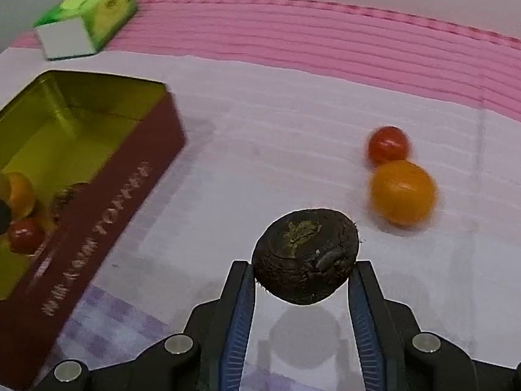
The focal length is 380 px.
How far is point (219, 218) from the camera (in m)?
0.24
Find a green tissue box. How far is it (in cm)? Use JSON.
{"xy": [77, 27], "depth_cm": 37.9}
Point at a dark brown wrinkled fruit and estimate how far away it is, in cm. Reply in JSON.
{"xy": [304, 256], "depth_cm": 10.9}
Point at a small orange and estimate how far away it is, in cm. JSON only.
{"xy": [402, 190], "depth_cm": 20.9}
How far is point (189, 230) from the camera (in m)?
0.23
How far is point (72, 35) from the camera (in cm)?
38.7
